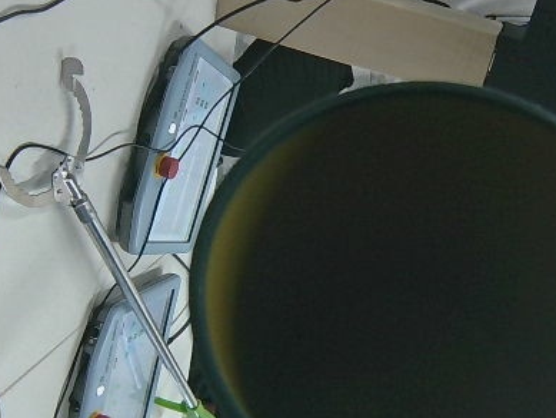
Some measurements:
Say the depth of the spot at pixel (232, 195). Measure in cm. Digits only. 11.1
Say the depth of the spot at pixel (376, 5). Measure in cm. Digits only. 90.9
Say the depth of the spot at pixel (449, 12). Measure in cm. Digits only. 90.7
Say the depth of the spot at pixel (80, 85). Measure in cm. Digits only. 70.8
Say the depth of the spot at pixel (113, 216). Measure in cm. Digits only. 88.5
